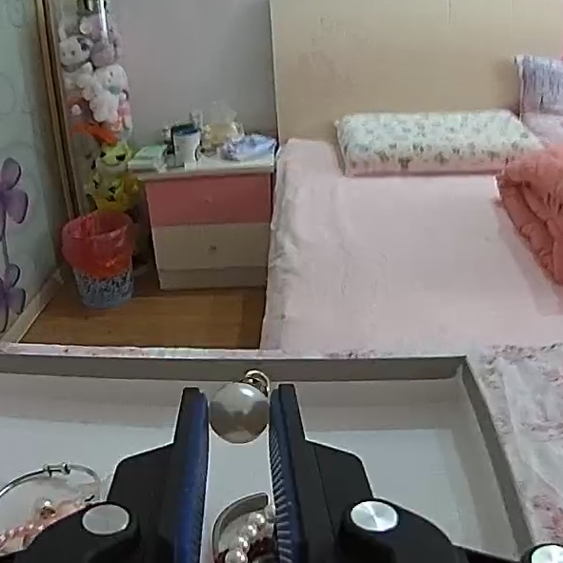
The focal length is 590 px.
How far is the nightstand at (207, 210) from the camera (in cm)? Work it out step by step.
Physical size ~ 46.9 cm
Endpoints: (206, 158), (210, 287)
Size in pixels = sqrt((210 - 206)**2 + (287 - 158)**2) = 129 px
Depth = focal length * physical size / size in pixels = 590 * 46.9 / 129 = 214.5 cm
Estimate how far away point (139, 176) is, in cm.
203.8
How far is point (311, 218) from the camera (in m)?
1.498
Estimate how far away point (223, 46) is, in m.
2.160
